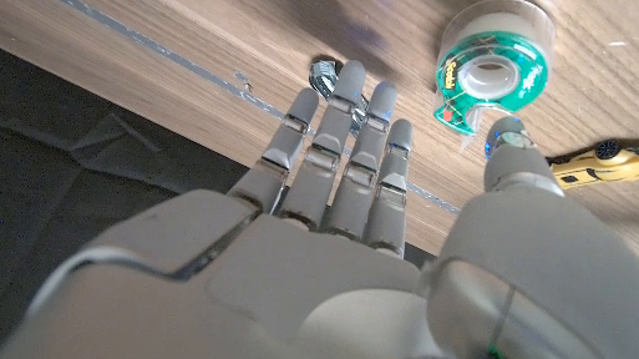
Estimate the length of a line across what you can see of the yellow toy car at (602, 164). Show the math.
Real size ~ 2.7 cm
Opposite edges: (599, 142), (605, 181)
Apparent size = sqrt((605 - 599)**2 + (181 - 142)**2) = 39 px
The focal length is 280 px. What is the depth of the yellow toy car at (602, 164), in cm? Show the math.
Depth = focal length * real size / apparent size = 280 * 2.7 / 39 = 19.4 cm
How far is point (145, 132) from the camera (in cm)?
50.1
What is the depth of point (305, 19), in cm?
18.4
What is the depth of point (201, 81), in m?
0.30
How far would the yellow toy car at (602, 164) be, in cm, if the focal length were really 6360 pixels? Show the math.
Depth = focal length * real size / apparent size = 6360 * 2.7 / 39 = 440.3 cm
